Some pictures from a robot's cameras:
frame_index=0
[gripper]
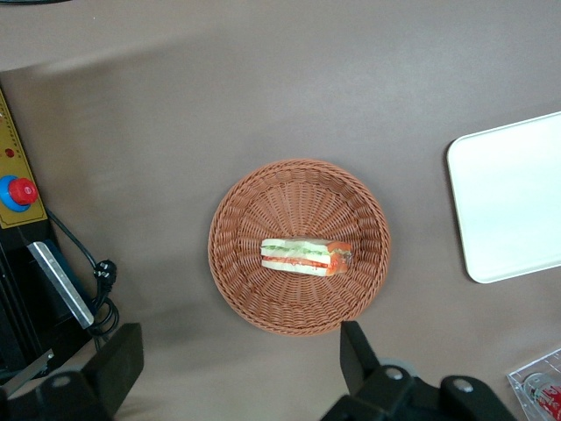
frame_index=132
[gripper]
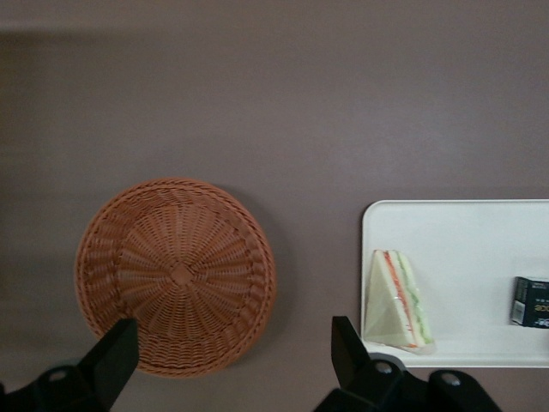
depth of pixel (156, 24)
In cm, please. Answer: roughly 51.2 centimeters
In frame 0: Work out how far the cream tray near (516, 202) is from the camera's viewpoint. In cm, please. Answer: roughly 58.9 centimeters
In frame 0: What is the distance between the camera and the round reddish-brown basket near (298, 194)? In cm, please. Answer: roughly 57.8 centimeters
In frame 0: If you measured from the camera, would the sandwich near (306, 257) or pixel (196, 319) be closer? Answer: the sandwich near (306, 257)
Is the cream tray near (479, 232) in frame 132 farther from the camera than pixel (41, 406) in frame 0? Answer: yes
